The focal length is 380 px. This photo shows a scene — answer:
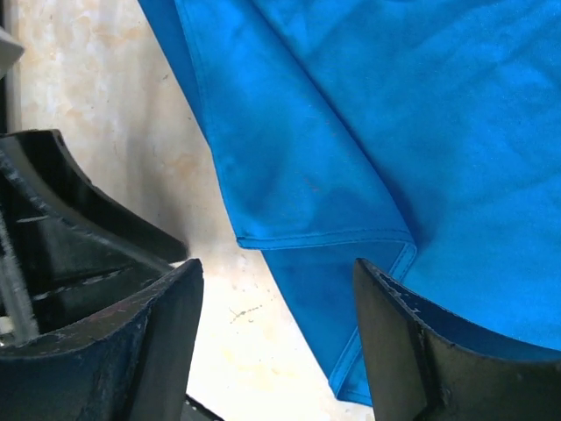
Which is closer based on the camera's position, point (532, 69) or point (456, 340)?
point (456, 340)

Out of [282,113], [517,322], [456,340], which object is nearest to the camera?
[456,340]

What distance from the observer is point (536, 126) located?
6.88 inches

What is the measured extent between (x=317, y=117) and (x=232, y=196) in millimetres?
73

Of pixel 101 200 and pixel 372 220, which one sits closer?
pixel 372 220

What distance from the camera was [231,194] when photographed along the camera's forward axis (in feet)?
0.802

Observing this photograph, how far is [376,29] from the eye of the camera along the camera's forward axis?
0.649 ft

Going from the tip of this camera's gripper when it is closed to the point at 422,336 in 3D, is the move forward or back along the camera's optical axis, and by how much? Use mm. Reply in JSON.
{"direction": "back", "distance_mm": 72}

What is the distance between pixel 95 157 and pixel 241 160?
0.137 m

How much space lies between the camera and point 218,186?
257 mm

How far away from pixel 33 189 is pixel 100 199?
2.80 inches

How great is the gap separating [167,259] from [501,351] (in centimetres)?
23.6

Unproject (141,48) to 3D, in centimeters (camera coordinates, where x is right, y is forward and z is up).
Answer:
(-9.7, 26.5, 11.3)

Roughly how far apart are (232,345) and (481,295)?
0.171m

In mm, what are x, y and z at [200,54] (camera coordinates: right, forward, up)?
(-51, 244, 100)

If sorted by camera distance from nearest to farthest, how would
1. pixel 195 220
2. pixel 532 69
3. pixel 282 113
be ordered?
pixel 532 69 < pixel 282 113 < pixel 195 220

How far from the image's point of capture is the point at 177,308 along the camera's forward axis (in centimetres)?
11.1

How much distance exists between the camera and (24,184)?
0.568 ft

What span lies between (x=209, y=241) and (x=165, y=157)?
2.67 inches

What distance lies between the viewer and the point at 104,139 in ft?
0.968

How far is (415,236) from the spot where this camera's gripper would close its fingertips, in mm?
96

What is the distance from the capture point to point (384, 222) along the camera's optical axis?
205mm

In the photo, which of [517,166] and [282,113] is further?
[282,113]

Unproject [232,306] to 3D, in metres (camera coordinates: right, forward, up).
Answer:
(-0.034, 0.270, -0.068)

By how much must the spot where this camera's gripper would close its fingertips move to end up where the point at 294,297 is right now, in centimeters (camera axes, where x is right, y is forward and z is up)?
(1.0, 9.1, -3.4)

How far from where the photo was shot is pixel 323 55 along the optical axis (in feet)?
0.696

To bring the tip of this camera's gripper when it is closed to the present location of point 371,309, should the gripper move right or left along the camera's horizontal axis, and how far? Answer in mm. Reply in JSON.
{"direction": "right", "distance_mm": 29}
